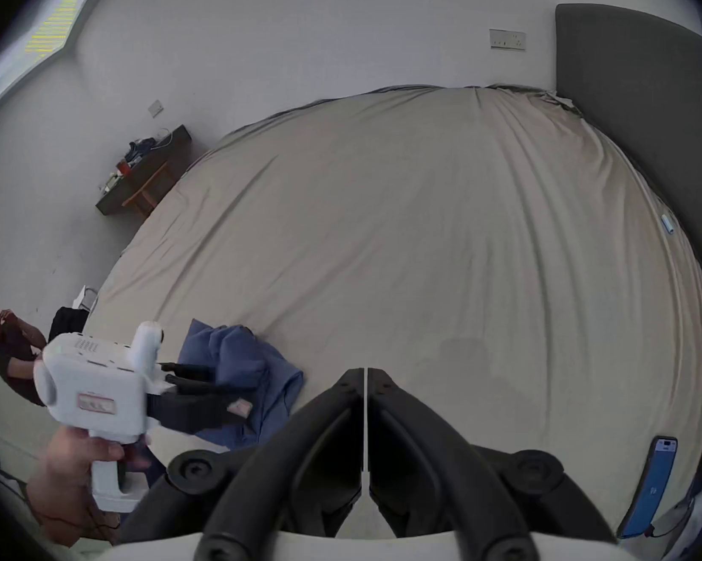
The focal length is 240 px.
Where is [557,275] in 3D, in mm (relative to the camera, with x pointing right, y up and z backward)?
(296, 4, -263)

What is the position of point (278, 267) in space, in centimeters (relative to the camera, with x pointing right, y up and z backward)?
(-12.9, 2.2, -41.7)

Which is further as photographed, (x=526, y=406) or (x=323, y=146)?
(x=323, y=146)

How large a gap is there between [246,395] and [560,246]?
1.589 feet

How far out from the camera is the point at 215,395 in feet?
0.671

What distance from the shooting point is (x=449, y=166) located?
45.4 cm

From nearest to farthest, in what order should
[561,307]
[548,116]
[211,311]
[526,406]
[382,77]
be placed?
[526,406] < [561,307] < [211,311] < [548,116] < [382,77]

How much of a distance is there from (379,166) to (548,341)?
483 millimetres

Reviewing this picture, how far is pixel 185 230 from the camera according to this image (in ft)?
2.069

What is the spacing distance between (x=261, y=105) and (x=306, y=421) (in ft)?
5.084

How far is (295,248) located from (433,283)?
0.823 feet

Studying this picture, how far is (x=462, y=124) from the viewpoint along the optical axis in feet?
1.840

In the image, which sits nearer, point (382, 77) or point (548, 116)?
point (548, 116)

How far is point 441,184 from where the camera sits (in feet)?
1.400

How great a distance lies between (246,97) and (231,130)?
278mm

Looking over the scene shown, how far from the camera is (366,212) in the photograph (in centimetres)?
43.5

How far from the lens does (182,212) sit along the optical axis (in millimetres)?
732

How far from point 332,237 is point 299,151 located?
1.466 ft

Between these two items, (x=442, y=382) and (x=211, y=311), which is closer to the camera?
(x=442, y=382)

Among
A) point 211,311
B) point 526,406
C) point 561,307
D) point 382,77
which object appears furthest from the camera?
point 382,77

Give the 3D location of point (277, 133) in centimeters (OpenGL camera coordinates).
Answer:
(-33.0, 63.6, -89.9)

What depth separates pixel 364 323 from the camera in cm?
31.6

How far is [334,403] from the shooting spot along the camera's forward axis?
8.0cm
